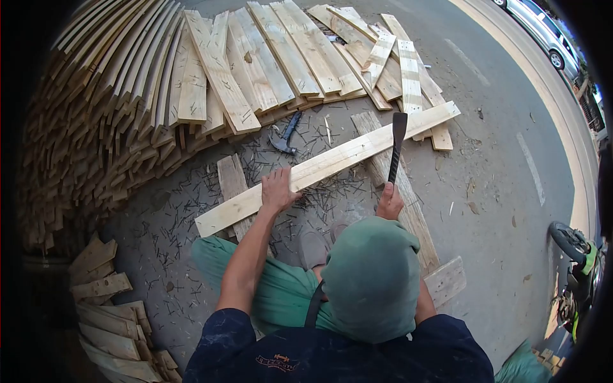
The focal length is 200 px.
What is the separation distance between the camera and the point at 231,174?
0.62 m

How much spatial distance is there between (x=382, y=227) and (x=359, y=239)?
3.0 cm

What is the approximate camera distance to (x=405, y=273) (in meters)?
0.16

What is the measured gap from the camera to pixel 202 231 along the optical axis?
0.57 metres

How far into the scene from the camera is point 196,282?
654mm

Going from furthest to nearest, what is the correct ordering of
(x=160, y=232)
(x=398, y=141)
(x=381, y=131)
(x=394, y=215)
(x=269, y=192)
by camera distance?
(x=160, y=232) → (x=381, y=131) → (x=269, y=192) → (x=394, y=215) → (x=398, y=141)

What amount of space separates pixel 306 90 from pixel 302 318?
0.76m

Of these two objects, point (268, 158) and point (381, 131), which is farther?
point (268, 158)

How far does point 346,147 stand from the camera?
634 millimetres

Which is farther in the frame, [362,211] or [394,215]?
[362,211]

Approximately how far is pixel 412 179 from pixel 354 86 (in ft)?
1.55

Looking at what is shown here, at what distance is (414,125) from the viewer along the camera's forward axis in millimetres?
661

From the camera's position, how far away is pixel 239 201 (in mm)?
592

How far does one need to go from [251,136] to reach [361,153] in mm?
447

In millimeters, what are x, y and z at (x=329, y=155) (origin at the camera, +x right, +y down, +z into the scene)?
(45, -117, 622)

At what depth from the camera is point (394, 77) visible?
2.561 feet

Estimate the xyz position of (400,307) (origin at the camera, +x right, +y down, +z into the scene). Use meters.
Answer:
(0.098, 0.133, 0.183)

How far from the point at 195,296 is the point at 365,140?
0.93m

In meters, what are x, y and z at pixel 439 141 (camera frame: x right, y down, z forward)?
(0.572, -0.231, 0.751)

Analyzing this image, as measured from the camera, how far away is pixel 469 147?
778 millimetres

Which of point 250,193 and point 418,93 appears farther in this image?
point 418,93

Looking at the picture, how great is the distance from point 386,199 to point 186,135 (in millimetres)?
715

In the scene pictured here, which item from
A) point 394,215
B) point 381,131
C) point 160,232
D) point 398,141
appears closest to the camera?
point 398,141
